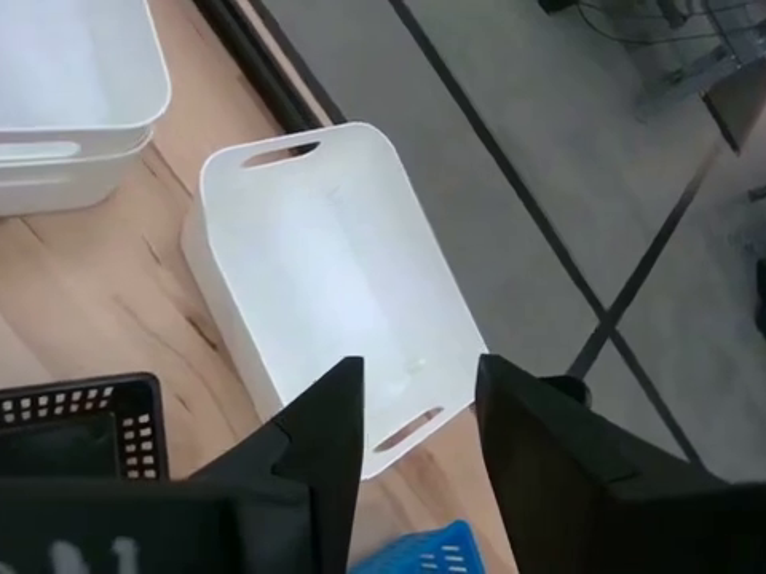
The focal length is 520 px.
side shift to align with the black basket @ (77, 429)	left by 17.3 centimeters
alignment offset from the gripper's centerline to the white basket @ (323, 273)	left by 5.4 centimeters, then down by 7.2 centimeters
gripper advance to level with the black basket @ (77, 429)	13.7 centimeters
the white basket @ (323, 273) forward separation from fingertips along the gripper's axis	27.7 centimeters
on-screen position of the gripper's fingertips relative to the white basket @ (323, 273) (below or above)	below
